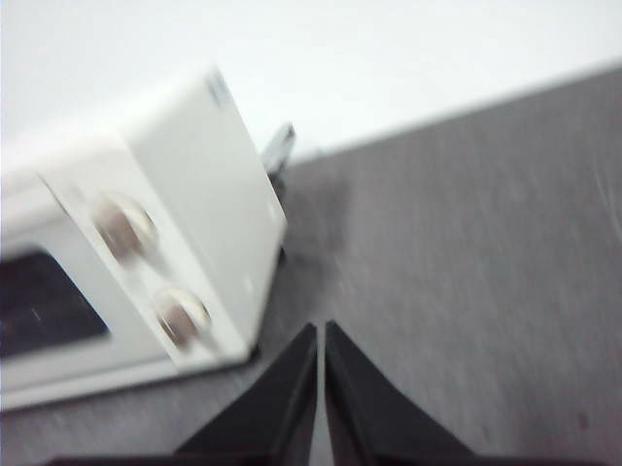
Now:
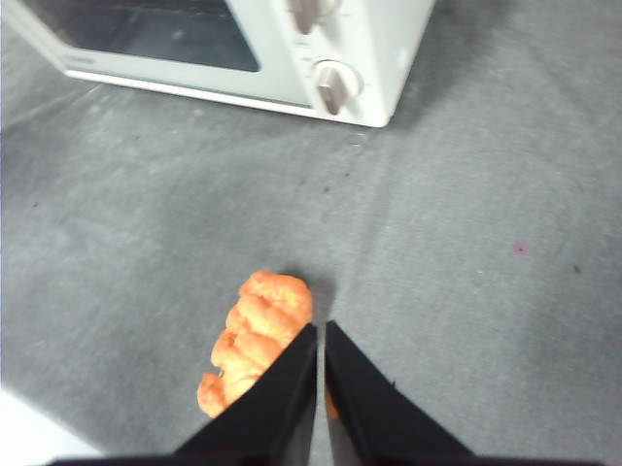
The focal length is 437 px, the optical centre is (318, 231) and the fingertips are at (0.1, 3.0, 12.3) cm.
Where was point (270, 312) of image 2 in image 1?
out of view
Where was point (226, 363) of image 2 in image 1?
out of view
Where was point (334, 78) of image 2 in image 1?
[173, 306]
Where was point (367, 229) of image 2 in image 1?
out of view
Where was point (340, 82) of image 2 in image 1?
[181, 310]
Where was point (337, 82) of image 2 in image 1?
[178, 310]
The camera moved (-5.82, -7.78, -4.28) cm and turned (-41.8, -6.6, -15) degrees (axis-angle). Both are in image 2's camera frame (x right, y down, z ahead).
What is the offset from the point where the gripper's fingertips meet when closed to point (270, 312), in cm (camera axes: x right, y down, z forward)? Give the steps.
Match in image 1: out of view, so can't triangulate
Estimated depth ≈ 30.2 cm
Right of the camera = (x − centre x) × depth / focal length = (270 − 318) × 30.2 / 437 = -3.3 cm
Down from the camera = (y − centre y) × depth / focal length = (312 − 231) × 30.2 / 437 = 5.6 cm
From the fingertips = (right, down, depth) − fingertips = (-3.3, 5.6, 30.2) − (0.1, 3.0, 12.3) = (-3.4, 2.6, 17.9) cm
Between the fingers? no
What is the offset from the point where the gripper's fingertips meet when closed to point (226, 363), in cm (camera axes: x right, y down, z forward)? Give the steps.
Match in image 1: out of view, so can't triangulate
Estimated depth ≈ 29.4 cm
Right of the camera = (x − centre x) × depth / focal length = (226 − 318) × 29.4 / 437 = -6.2 cm
Down from the camera = (y − centre y) × depth / focal length = (363 − 231) × 29.4 / 437 = 8.9 cm
From the fingertips = (right, down, depth) − fingertips = (-6.2, 8.9, 29.4) − (0.1, 3.0, 12.3) = (-6.3, 5.9, 17.1) cm
Between the fingers? no
